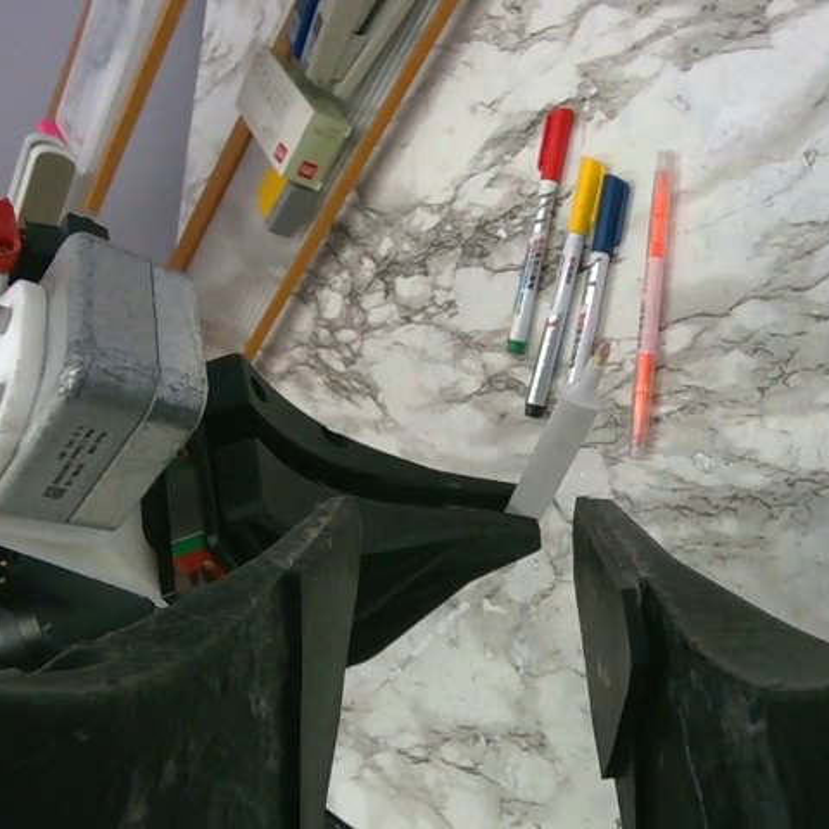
1. Which way should the wrist camera pan, left or right, to push the yellow-capped pen at (591, 171) out of the image soonest?
left
2. Right or left: which direction should I push the yellow-capped pen at (591, 171) to close its gap with the photo's centre line?
left
